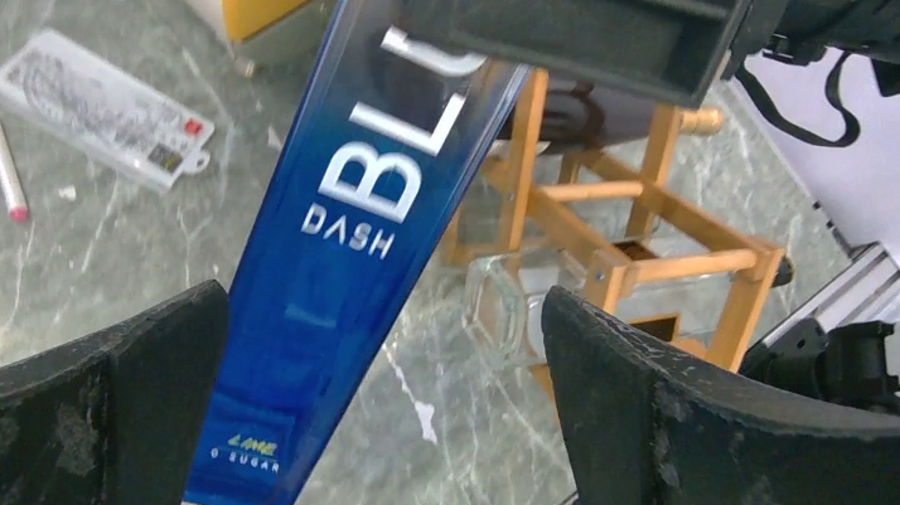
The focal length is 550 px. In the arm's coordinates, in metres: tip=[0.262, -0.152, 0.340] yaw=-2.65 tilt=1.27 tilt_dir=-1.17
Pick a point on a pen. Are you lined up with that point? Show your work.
Pen: at (0, 155)
Spot straight below the gripper: (348, 320)
Gap right in the picture ≈ -0.239 m
Gap up in the picture ≈ 0.166 m
Picture right, in the arm's axes = (cos(yaw), sin(yaw)) = (cos(-2.65), sin(-2.65)) = (-0.882, -0.472)
Picture up, in the arm's axes = (-sin(yaw), cos(yaw)) = (0.472, -0.882)
Move = gap right × picture right + gap up × picture up = -0.239 × (-0.882, -0.472) + 0.166 × (0.472, -0.882) = (0.289, -0.034) m
Target = tip + move = (0.262, -0.152) + (0.289, -0.034) = (0.551, -0.186) m
Distance to move = √(0.289² + (-0.034)²) = 0.291 m
Lined up (within 0.02 m)? 0.291 ≥ 0.02, so no
